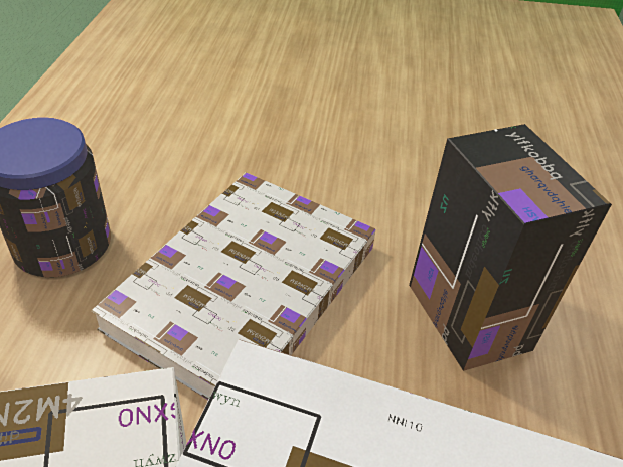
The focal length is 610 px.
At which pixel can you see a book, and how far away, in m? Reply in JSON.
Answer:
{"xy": [236, 282], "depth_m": 0.507}

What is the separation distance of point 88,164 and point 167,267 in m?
0.11

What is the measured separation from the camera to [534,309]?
18.09 inches

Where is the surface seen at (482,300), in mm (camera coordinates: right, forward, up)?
(121, 441, -47)

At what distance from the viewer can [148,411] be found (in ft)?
0.83

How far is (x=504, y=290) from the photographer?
0.42 m

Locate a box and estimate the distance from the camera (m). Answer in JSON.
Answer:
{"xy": [501, 243], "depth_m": 0.405}

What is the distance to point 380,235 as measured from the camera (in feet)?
1.96

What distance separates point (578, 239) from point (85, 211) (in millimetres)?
375

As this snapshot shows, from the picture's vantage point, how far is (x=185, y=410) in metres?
0.45

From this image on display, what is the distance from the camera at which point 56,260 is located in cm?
51.1

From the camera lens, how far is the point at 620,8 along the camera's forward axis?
1.00 meters

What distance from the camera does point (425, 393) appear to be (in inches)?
18.64

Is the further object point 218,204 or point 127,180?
point 127,180

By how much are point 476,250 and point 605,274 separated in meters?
0.21

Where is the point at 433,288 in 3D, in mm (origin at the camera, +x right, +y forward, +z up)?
(99, 508, -45)

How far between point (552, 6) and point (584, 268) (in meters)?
0.59

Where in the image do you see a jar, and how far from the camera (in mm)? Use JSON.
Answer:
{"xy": [45, 195], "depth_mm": 464}
